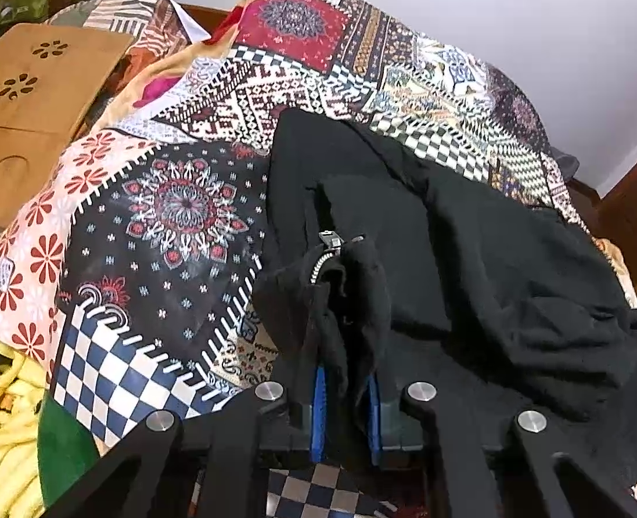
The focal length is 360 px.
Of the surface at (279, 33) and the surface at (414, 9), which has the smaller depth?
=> the surface at (279, 33)
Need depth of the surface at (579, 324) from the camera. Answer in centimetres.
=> 22.8 centimeters
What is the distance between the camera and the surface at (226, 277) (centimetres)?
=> 25.9 centimeters
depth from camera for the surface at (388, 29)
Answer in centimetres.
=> 62.5 centimeters
